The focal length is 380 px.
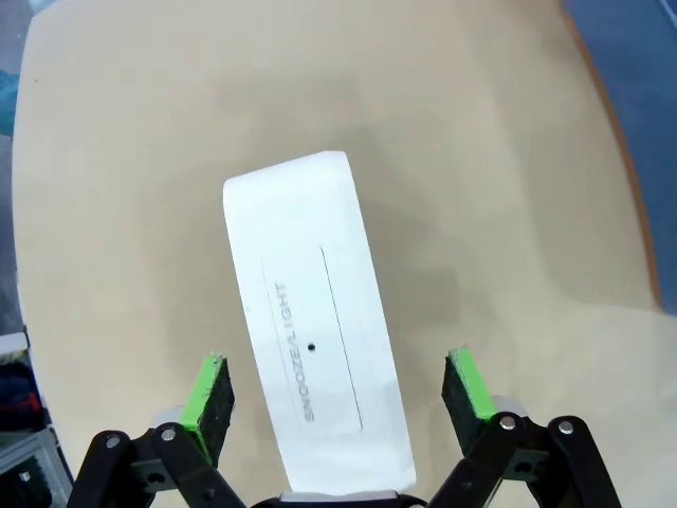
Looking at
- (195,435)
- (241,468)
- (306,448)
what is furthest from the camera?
(241,468)

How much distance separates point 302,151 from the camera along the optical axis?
201mm

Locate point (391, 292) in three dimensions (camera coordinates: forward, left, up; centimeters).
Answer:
(19.9, -2.8, -1.7)

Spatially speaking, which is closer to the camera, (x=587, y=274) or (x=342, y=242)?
(x=342, y=242)

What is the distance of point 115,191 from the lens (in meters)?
0.199

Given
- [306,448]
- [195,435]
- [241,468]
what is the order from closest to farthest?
[195,435]
[306,448]
[241,468]

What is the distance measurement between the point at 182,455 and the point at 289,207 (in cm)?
8.4

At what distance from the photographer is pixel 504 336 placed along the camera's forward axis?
0.199m

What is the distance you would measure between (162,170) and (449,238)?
16.5 centimetres

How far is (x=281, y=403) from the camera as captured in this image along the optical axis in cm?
12.4

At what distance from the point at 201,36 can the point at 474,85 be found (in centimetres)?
17.2

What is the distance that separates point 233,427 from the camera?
0.637ft

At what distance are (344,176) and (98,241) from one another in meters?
0.160

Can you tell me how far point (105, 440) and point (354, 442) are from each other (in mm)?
82

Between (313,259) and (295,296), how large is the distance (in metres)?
0.014

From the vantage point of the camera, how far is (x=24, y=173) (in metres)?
0.197

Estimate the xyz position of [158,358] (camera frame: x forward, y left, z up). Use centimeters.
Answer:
(19.5, 10.1, -5.5)

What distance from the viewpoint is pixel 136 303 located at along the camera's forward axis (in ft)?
0.643

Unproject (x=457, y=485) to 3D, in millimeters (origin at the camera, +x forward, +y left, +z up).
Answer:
(73, -27, -51)

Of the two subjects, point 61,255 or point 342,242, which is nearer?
point 342,242

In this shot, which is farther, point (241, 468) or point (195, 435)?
point (241, 468)

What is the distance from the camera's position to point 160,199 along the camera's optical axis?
0.199 meters

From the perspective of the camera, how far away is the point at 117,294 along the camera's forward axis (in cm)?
19.6
